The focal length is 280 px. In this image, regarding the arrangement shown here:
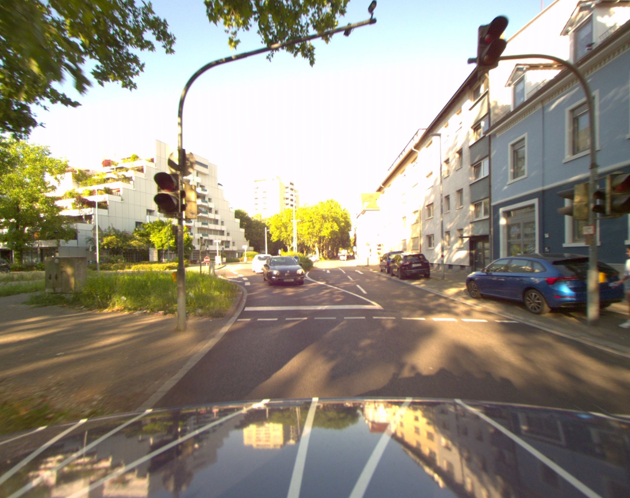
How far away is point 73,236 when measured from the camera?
1578 inches

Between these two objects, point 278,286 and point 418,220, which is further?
point 418,220

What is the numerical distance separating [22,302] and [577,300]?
15874mm

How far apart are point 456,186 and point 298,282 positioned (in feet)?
46.9

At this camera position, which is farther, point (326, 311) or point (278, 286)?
point (278, 286)

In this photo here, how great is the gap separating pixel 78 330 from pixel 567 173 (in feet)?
54.2

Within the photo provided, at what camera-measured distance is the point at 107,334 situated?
19.3 feet

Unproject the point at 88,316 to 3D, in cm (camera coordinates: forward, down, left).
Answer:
(737, 182, 601)

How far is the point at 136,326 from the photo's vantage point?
21.5ft

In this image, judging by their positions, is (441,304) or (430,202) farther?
(430,202)

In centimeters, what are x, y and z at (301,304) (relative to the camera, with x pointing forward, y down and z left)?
(929, 187, 43)

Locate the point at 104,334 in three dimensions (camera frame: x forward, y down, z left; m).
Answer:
(5.82, 1.82, 4.44)

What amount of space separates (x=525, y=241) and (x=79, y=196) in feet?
199

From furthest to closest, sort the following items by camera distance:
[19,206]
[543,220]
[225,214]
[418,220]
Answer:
1. [225,214]
2. [19,206]
3. [418,220]
4. [543,220]

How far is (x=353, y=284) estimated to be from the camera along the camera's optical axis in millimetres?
15428

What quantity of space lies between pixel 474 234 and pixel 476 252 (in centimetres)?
113

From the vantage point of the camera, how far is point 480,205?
1753cm

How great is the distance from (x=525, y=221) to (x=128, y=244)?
1993 inches

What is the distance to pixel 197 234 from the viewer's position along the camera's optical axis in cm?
6717

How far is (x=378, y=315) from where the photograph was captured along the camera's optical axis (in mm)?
7495

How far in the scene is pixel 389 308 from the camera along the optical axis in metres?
8.56

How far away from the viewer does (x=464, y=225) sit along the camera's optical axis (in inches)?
739

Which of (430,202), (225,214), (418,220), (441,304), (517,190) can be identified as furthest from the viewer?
(225,214)
